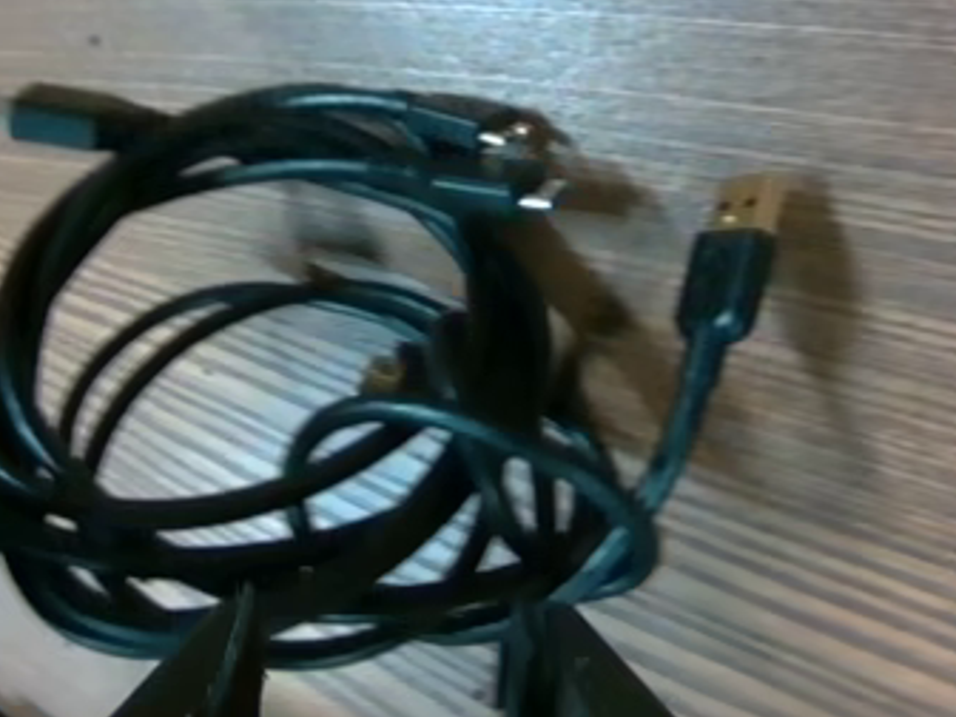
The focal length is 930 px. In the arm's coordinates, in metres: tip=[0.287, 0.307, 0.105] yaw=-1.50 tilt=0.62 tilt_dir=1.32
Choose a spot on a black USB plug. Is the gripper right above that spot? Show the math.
Black USB plug: at (732, 248)
Where the gripper would land: (688, 392)
Error right in the picture ~ 0.006 m
Error up in the picture ~ 0.027 m
Picture right, in the arm's axes = (cos(yaw), sin(yaw)) = (cos(-1.50), sin(-1.50)) = (0.071, -0.997)
Picture up, in the arm's axes = (-sin(yaw), cos(yaw)) = (0.997, 0.071)
Move = error right * picture right + error up * picture up = 0.006 * (0.071, -0.997) + 0.027 * (0.997, 0.071) = (0.027, -0.004) m
Target = tip + move = (0.287, 0.307) + (0.027, -0.004) = (0.314, 0.303) m
Length of the move = sqrt(0.027**2 + (-0.004)**2) = 0.027 m
Lined up (within 0.02 m)? 0.027 >= 0.02, so no
